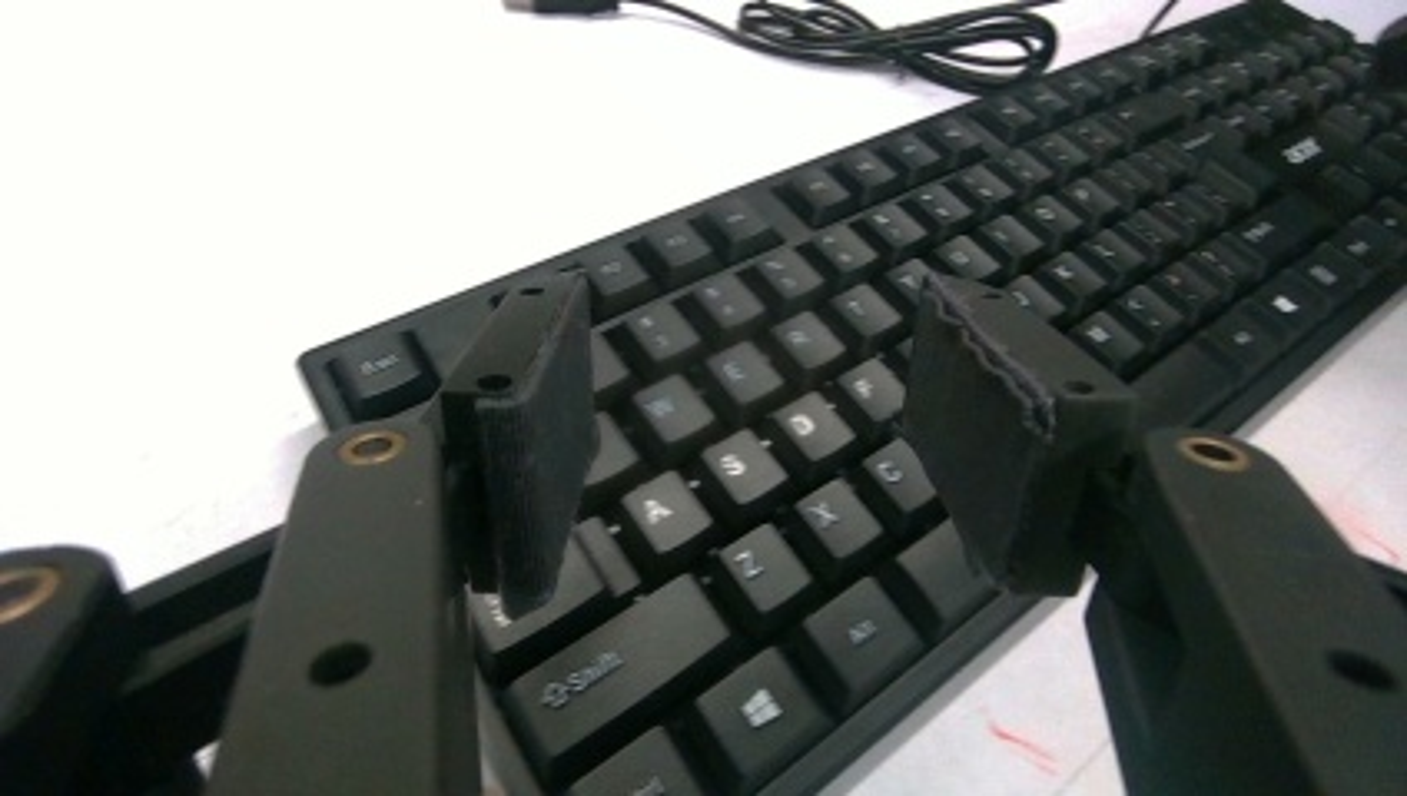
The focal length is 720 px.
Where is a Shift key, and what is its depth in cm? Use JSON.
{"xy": [589, 698], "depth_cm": 11.9}
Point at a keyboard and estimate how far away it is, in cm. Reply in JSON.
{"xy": [1166, 190], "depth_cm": 22.7}
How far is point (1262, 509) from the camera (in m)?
0.065
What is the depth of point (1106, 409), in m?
0.074
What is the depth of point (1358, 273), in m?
0.213
